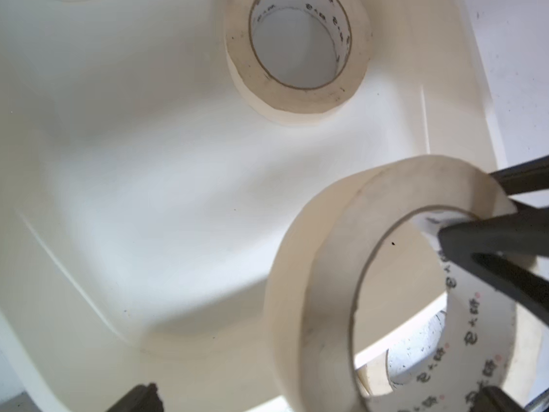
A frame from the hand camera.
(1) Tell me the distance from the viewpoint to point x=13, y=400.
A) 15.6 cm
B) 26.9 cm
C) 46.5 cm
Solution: B
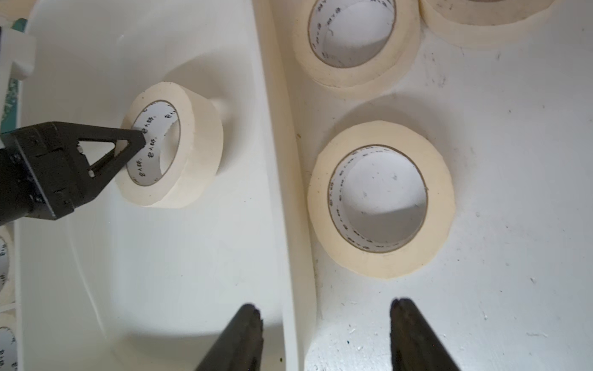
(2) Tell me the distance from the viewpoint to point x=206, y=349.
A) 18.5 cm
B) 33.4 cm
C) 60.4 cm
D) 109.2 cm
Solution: B
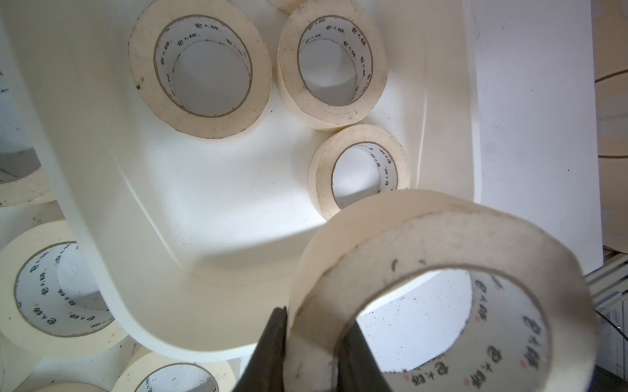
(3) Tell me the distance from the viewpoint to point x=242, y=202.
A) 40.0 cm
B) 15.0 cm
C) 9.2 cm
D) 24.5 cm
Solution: D
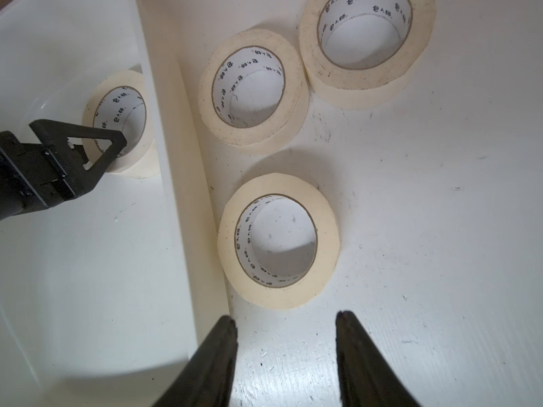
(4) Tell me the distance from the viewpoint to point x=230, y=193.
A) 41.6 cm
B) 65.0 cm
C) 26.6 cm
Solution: C
